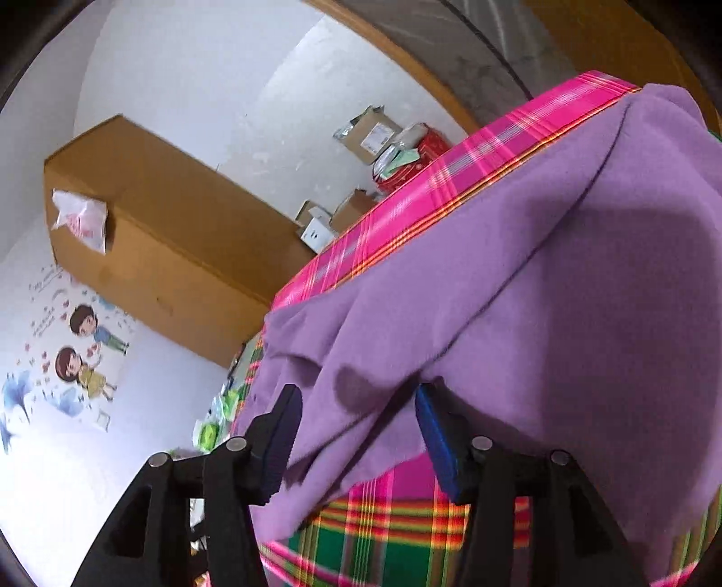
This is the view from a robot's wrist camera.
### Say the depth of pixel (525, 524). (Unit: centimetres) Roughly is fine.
9 centimetres.

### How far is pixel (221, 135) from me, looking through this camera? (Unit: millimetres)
1015 millimetres.

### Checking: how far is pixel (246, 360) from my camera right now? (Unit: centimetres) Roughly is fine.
110 centimetres.

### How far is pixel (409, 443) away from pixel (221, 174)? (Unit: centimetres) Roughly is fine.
150 centimetres.

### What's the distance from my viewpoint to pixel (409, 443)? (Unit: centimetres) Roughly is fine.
16 centimetres.

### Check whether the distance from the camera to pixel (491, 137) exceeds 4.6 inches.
Yes.

